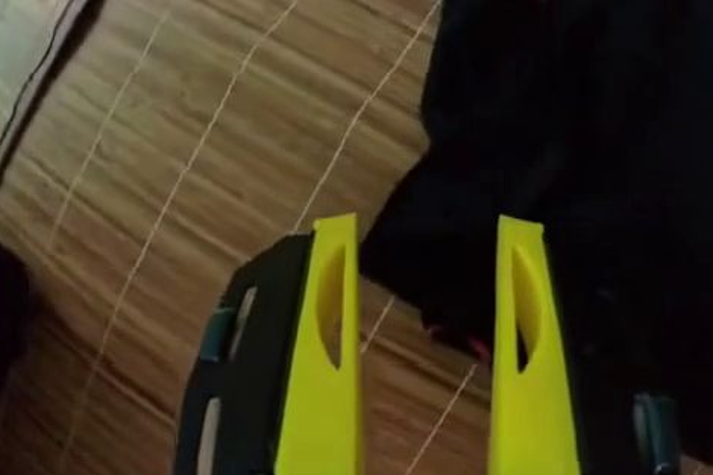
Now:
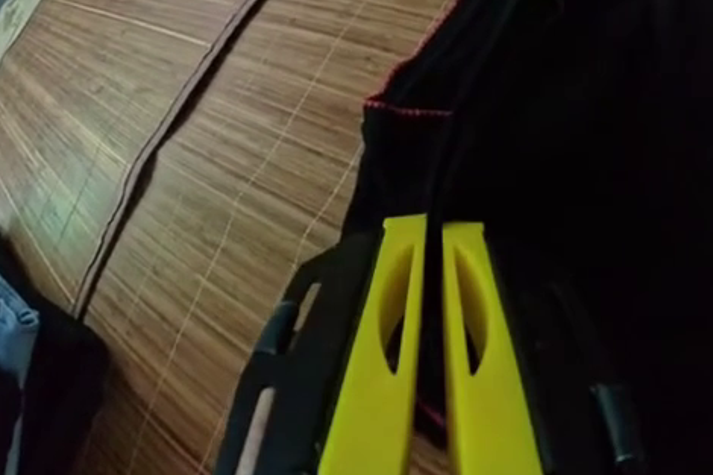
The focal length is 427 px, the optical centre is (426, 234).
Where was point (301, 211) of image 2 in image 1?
[348, 81]
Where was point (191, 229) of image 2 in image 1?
[163, 94]
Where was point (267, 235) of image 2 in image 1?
[294, 110]
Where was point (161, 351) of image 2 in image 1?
[113, 271]
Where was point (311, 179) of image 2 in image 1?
[361, 43]
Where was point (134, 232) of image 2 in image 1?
[66, 98]
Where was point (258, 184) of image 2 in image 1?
[279, 37]
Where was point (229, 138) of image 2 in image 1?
out of view
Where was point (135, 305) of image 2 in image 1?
[69, 205]
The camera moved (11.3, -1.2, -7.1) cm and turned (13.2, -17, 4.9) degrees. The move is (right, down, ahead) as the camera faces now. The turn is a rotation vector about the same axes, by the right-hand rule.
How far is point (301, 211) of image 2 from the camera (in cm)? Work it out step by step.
Same point in image 1: (348, 81)
Lens distortion: small
Without the rotation = (348, 81) rotated by (-13.2, 17, -4.9) degrees = (469, 188)
Shift in x = 469 - 301 = 168 px
Pixels from centre = 469 - 426 = 43 px
Depth = (focal length × move right - pixels from centre × move ahead) / shift = (427 × 11.3 - 43 × (-7.1)) / 168 = (4825.1 - (-305.3)) / 168 = 5130.4 / 168 = 30.5 cm
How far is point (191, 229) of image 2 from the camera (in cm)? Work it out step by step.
Same point in image 1: (163, 94)
Lens distortion: too large to triangulate
Depth ≈ 32.9 cm
